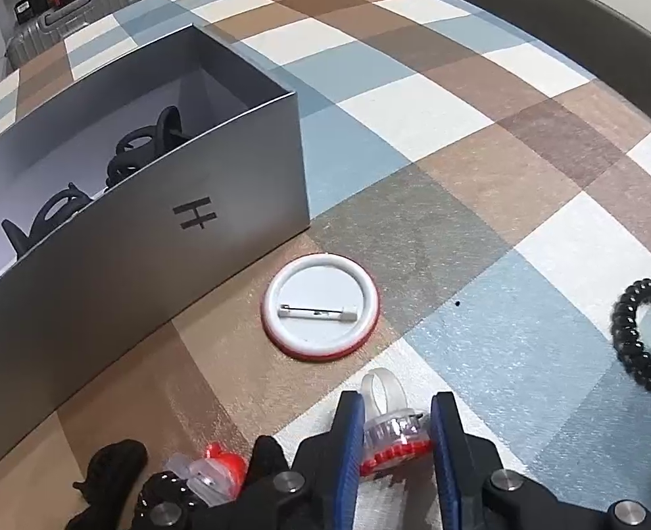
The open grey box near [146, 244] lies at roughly 4.6 inches from the camera.
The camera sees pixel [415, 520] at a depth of 4.1 inches.
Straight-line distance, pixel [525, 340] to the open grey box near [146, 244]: 5.3 inches.
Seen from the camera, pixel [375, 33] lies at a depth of 10.7 inches.
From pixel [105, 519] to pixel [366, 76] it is 10.0 inches.
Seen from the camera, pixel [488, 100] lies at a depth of 8.6 inches.
